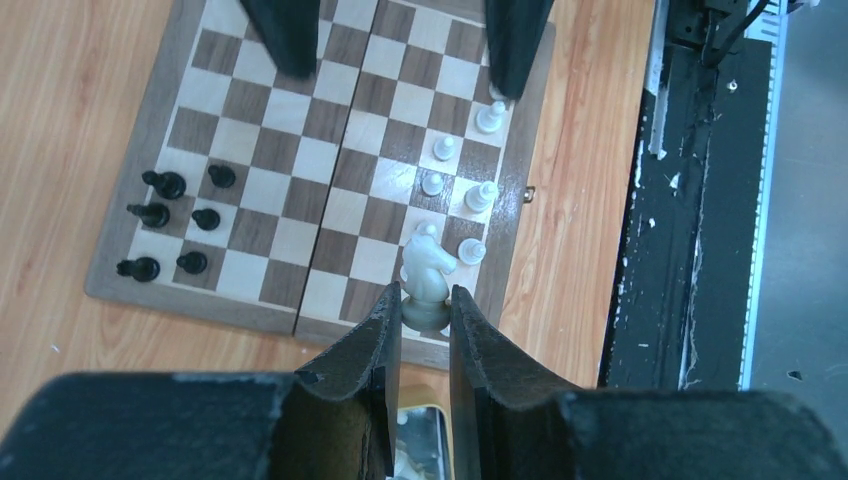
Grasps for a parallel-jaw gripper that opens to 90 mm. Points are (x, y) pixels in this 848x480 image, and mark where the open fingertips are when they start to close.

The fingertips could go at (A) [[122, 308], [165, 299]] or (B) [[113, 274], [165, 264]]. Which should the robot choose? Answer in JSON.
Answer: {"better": "B", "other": "misses"}

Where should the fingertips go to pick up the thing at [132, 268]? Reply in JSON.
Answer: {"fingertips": [[107, 253], [173, 283]]}

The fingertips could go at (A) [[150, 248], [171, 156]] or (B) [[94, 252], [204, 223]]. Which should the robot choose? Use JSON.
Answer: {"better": "A", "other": "slips"}

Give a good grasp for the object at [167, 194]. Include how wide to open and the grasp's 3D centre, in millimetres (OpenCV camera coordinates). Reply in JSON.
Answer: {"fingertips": [[139, 187], [183, 212]], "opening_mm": 34, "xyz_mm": [-185, -31, 293]}

